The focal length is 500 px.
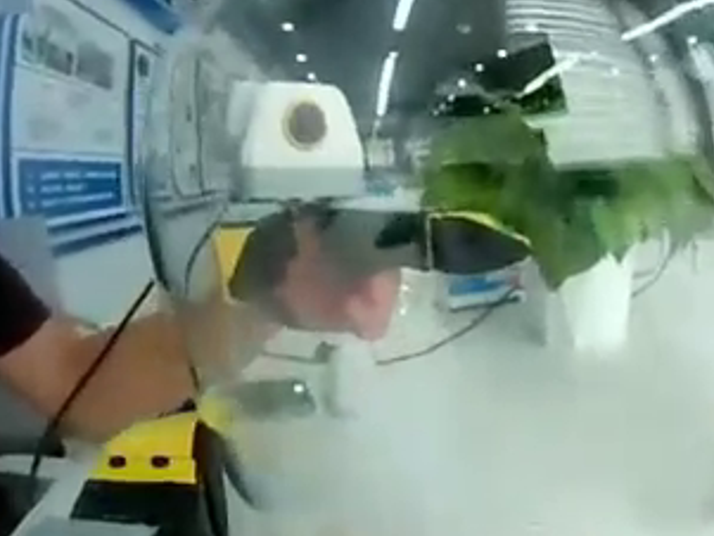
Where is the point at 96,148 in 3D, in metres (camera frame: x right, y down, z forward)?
(-1.455, -0.559, 2.416)

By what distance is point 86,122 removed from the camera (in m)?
2.290

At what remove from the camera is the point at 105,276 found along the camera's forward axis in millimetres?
2486

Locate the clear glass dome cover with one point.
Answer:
[468,217]

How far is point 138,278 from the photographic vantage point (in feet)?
9.535

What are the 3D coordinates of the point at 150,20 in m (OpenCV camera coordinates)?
(-1.538, -1.589, 2.981)

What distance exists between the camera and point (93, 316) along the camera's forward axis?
2314 mm

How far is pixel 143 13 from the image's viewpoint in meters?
2.851

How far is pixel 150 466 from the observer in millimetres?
87

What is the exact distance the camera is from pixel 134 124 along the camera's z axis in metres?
2.883

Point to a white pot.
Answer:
(589, 309)

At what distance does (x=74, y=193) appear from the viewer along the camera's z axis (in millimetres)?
2197
